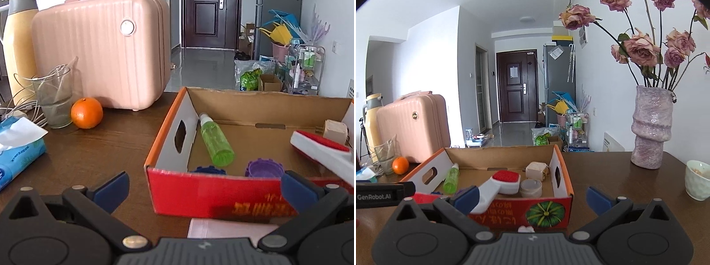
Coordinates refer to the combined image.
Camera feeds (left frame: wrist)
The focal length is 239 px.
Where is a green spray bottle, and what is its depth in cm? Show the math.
Position in the image: (215, 141)
Opposite edges: (204, 144), (224, 135)
Span in pixels = sqrt((224 - 204)**2 + (144 - 135)**2) = 22 px
Real span ~ 3.2 cm
Depth = focal length * real span / span in pixels = 239 * 3.2 / 22 = 34.8 cm
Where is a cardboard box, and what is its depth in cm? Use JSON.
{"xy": [271, 202], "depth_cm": 22.4}
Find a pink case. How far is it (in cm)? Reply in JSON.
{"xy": [102, 49], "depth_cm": 41.1}
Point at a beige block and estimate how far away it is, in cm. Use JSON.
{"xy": [336, 130], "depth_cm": 36.3}
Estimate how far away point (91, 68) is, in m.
0.432
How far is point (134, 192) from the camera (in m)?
0.282
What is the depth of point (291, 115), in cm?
42.4
